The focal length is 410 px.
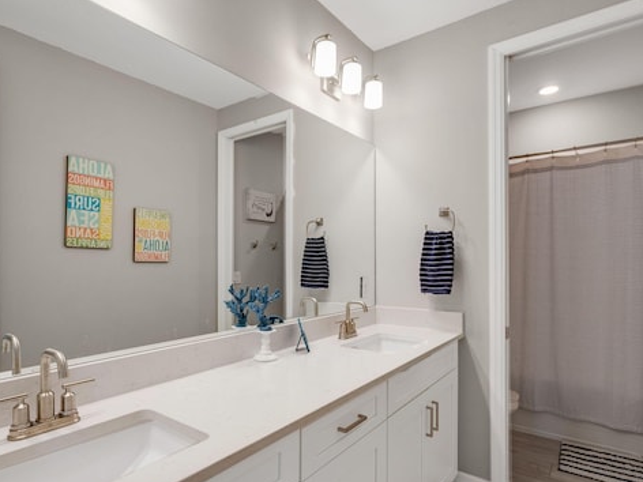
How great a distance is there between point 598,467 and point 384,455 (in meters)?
1.90

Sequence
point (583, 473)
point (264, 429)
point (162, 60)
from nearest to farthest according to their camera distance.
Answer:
point (264, 429)
point (162, 60)
point (583, 473)

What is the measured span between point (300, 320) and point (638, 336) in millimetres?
2235

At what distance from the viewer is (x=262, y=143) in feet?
5.76

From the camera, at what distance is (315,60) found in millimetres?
2043

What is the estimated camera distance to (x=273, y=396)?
1121 mm

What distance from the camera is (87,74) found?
44.7 inches

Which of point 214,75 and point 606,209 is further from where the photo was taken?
point 606,209

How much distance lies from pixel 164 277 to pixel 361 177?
1491mm

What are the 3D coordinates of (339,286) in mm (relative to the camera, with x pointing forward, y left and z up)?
(2238, -95, -255)

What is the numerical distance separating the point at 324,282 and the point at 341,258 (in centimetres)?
20

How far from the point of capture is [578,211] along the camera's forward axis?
288 cm

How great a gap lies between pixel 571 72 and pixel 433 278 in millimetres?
1857

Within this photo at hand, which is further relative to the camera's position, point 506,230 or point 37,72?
point 506,230

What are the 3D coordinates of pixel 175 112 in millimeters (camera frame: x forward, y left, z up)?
(1371, 501, 435)

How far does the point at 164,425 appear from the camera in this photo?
0.97m

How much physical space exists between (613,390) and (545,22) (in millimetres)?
2263

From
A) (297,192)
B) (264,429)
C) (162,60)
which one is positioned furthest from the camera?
(297,192)

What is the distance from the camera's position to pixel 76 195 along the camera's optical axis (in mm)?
1078

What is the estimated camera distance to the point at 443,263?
2180 millimetres

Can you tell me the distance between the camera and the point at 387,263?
8.24 feet

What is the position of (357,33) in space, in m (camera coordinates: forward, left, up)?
(2.47, -0.20, 1.22)

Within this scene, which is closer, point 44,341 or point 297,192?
point 44,341
